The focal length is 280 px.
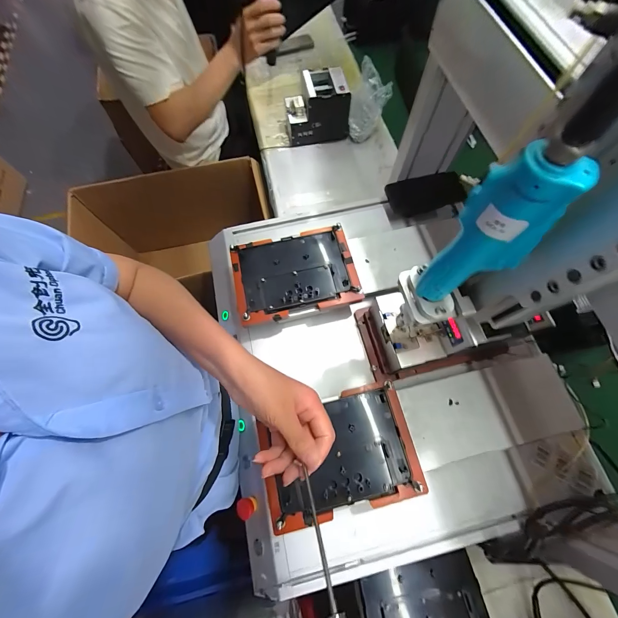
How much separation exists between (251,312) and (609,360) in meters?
0.798

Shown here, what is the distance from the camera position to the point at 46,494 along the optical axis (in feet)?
0.533

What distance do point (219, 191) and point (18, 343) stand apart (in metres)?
1.020

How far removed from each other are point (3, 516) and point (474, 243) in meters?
0.334

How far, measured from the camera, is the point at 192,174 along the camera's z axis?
3.302 ft

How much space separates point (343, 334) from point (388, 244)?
203mm

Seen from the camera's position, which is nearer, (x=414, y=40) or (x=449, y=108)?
(x=449, y=108)

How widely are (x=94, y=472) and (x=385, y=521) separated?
0.414 m

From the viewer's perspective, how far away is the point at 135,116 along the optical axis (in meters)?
0.913

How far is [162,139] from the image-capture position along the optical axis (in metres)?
0.986

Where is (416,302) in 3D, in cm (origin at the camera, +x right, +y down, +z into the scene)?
(11.8, -0.7, 30.5)

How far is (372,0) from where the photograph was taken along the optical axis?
1032 mm

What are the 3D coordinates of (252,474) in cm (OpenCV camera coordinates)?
(-9.5, 27.6, 46.7)

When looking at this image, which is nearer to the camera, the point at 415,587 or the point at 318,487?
the point at 318,487

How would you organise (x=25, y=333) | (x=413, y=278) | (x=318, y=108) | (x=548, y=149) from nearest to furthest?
(x=548, y=149)
(x=25, y=333)
(x=413, y=278)
(x=318, y=108)

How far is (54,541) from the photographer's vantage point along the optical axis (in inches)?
6.35

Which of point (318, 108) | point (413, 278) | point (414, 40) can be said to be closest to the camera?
point (413, 278)

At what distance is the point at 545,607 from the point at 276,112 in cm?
137.7

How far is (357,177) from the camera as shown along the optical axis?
0.901m

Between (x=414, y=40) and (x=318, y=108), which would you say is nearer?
(x=318, y=108)

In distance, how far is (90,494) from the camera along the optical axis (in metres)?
0.181

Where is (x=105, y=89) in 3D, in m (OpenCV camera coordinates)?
(-0.794, -0.856, 1.088)

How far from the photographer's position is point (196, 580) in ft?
2.383
